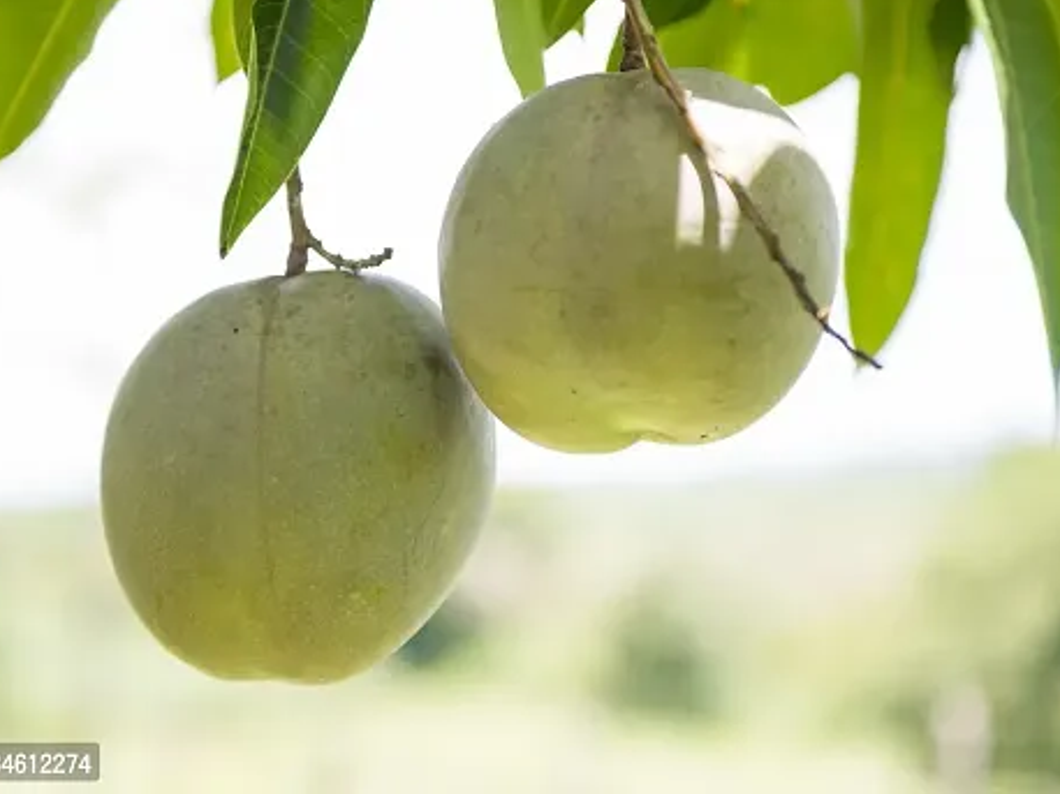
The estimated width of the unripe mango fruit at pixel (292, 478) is 3.4 inches.
